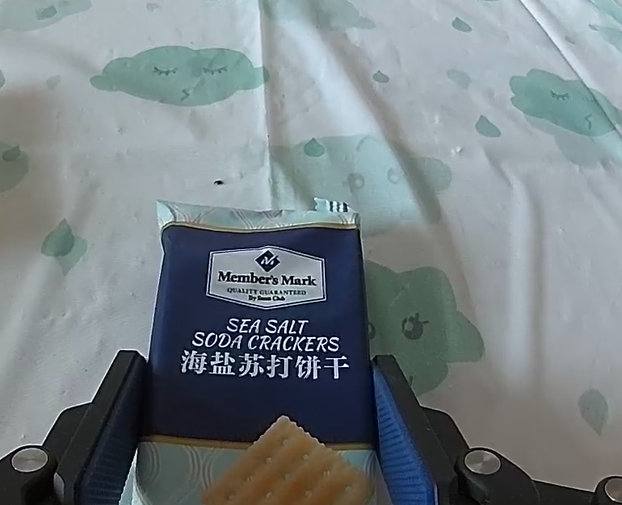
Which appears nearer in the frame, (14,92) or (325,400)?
(325,400)

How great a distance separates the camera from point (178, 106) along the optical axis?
180 mm

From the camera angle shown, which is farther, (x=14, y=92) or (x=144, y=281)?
(x=14, y=92)

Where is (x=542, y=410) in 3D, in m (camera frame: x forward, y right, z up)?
(0.129, 0.068, -0.046)

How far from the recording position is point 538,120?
20.2cm

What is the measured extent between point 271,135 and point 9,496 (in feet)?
0.48

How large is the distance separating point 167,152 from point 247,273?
0.219ft

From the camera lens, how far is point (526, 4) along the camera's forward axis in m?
0.27

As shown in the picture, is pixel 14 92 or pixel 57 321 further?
pixel 14 92

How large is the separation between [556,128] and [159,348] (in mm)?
189

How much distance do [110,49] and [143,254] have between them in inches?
4.55

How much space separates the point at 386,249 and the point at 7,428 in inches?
4.82

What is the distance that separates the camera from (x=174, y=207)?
5.38 inches

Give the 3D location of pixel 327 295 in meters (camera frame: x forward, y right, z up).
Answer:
(0.124, 0.004, -0.011)

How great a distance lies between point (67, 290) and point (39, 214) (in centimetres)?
3.2

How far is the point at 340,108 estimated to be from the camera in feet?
0.62

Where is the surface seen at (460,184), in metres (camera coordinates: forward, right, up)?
(0.174, 0.054, 0.024)

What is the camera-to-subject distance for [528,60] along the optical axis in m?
0.23

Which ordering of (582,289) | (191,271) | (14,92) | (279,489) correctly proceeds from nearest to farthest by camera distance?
(279,489) → (191,271) → (582,289) → (14,92)

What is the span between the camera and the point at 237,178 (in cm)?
16.3

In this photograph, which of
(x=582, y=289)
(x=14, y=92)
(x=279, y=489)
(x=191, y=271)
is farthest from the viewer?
(x=14, y=92)

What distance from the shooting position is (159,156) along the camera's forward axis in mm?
165

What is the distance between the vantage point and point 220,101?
18.4 cm
